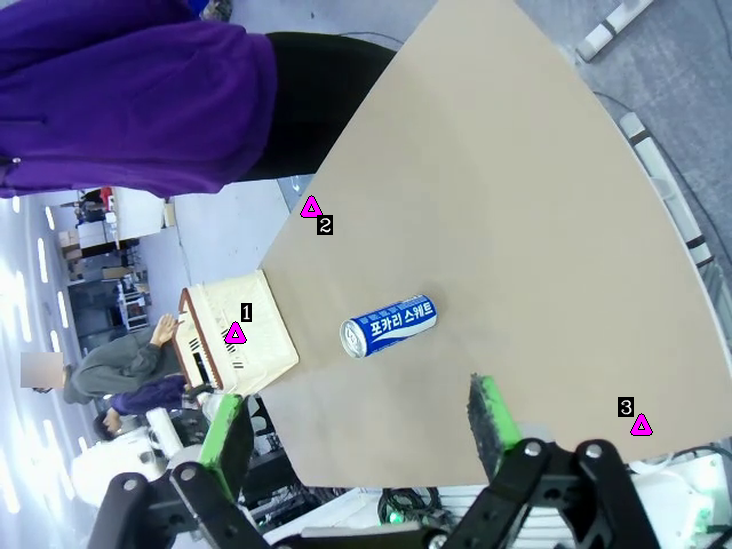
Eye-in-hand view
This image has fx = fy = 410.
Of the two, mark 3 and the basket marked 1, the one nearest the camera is mark 3.
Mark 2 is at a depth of 77.0 cm.
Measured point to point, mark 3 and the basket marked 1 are 81.2 cm apart.
